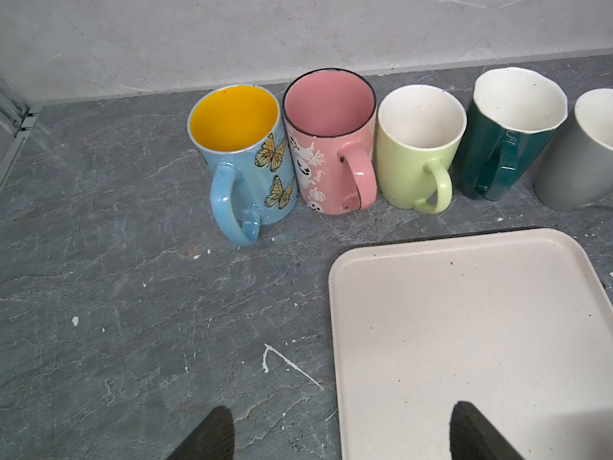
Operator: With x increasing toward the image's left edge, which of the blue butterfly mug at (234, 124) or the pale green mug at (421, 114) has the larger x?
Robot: The blue butterfly mug
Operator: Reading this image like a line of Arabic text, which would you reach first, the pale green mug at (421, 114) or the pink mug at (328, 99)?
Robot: The pale green mug
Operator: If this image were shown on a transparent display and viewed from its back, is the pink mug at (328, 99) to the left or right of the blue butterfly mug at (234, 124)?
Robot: Left
